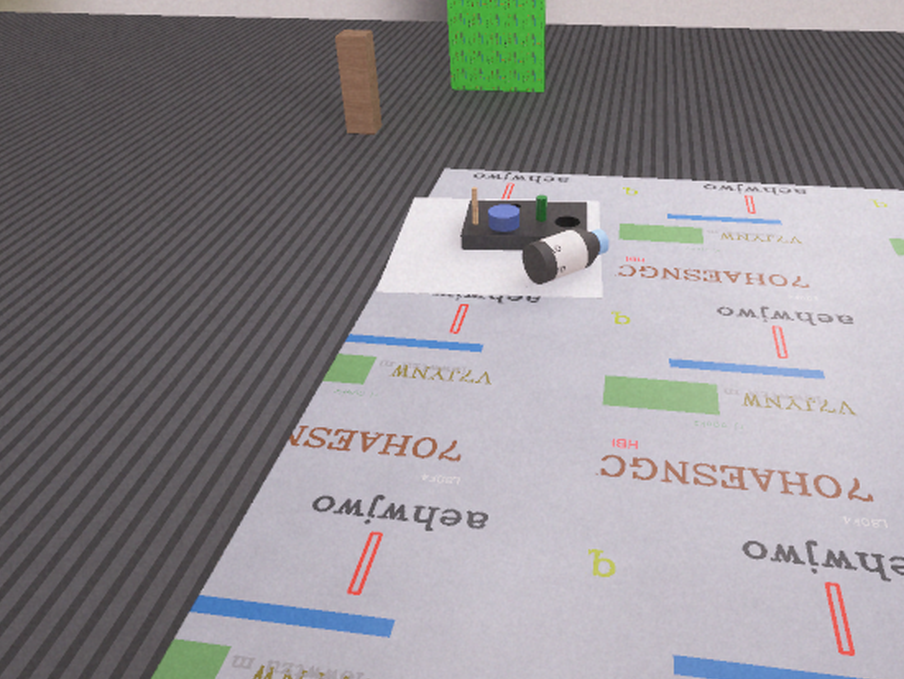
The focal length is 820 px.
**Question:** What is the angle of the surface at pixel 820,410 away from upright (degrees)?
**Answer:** 90°

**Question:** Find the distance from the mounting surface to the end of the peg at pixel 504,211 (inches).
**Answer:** 0.7 in

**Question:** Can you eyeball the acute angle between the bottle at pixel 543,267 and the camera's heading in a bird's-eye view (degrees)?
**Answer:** 61°

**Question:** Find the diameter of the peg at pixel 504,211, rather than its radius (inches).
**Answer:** 1.5 in

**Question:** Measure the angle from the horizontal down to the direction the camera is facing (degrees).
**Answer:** 34°

